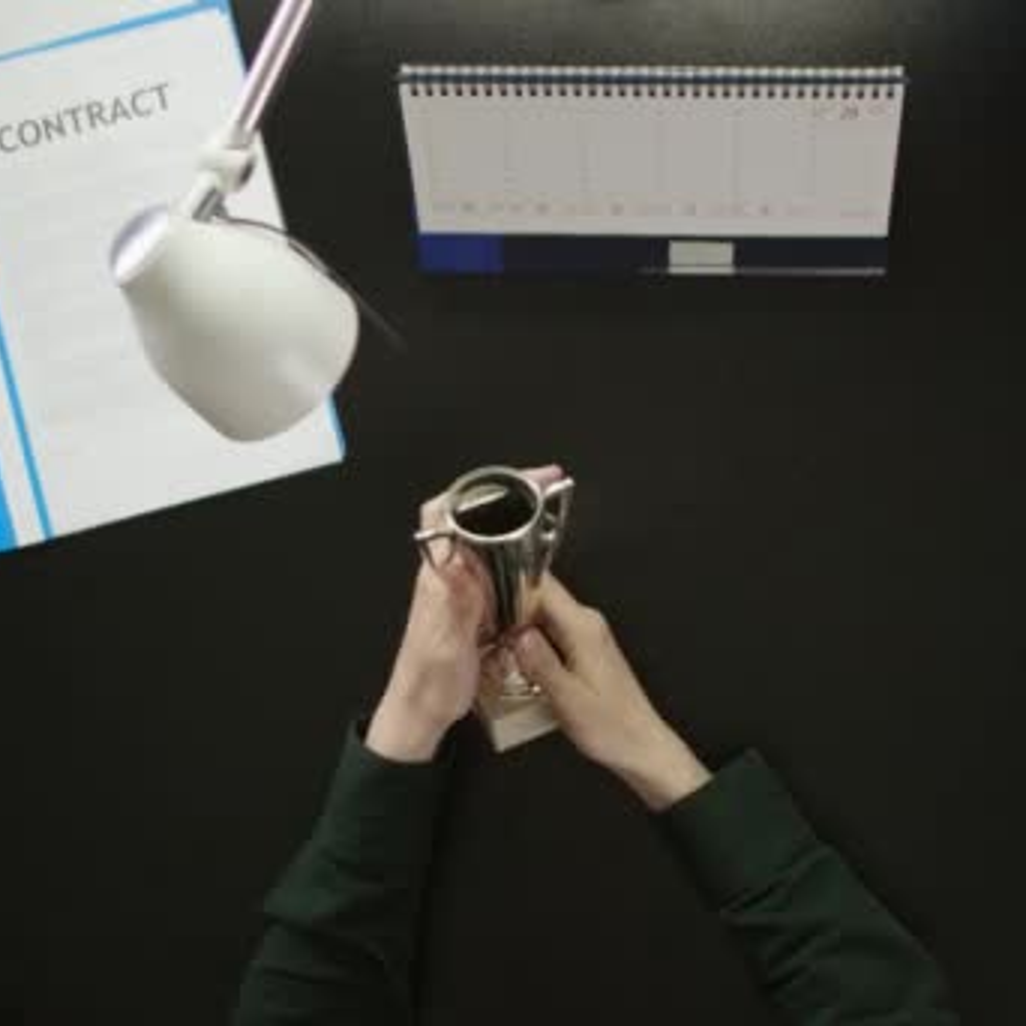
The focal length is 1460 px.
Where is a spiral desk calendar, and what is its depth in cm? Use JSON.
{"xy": [649, 166], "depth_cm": 81.8}
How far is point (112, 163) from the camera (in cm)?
84.0
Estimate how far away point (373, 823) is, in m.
0.752
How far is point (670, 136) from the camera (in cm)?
81.2
